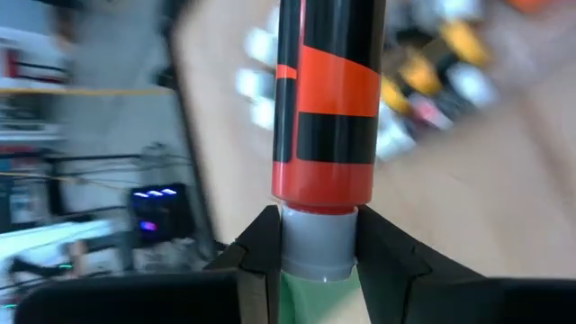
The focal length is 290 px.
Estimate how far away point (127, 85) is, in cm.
371.5
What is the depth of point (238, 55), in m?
0.464
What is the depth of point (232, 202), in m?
0.503
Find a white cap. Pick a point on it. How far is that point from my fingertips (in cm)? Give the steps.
Where the fingertips would meet: pixel (317, 215), depth ≈ 11.0 cm
White cap: pixel (319, 235), depth ≈ 8.7 cm
Ahead = object depth − fingertip depth = 8.7 − 11.0 = -2.3 cm
Right of the fingertips ≈ -0.2 cm
Down from the fingertips ≈ 0.2 cm
Total distance = √(ahead² + right² + down²) = √((-2.3)² + (-0.2)² + 0.2²) = 2.3 cm
